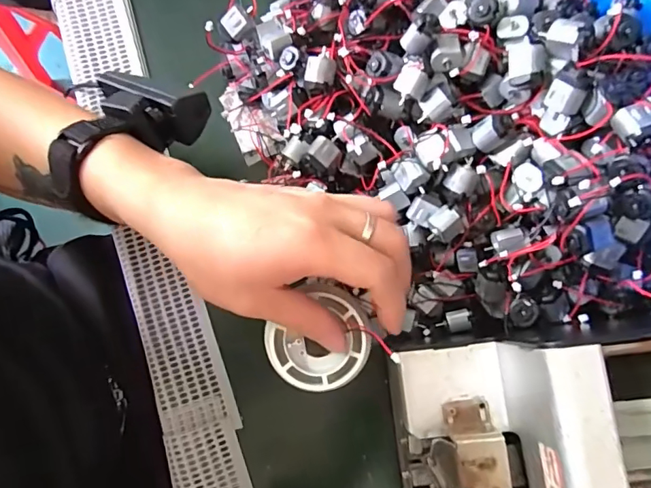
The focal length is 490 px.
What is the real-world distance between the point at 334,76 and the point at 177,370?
0.780 ft

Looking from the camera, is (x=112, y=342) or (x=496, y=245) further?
(x=112, y=342)

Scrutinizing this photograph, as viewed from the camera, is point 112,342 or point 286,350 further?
point 112,342

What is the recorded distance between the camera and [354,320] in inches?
11.11

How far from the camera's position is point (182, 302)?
1.174 ft

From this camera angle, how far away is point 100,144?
0.27 metres

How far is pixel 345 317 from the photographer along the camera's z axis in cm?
28.2

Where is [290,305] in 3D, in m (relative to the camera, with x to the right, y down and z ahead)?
(-0.018, 0.032, 0.258)

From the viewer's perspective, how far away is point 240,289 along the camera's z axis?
0.792 feet

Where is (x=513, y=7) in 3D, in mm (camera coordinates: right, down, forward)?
(122, -154, 327)

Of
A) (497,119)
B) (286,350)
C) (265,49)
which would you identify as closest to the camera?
(286,350)

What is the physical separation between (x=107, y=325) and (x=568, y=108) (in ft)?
1.32

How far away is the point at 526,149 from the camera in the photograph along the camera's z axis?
0.31 metres

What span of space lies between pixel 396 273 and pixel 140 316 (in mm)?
207

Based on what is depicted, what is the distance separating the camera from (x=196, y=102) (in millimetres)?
303

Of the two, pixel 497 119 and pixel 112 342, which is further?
pixel 112 342

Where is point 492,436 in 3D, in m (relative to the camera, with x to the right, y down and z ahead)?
(0.085, 0.099, 0.257)

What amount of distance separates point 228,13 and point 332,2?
0.243ft

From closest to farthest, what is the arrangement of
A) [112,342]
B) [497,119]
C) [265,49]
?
[497,119], [265,49], [112,342]

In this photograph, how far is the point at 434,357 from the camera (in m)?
0.28

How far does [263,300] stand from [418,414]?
0.367ft

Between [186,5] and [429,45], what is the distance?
216 mm

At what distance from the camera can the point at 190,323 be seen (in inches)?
14.15
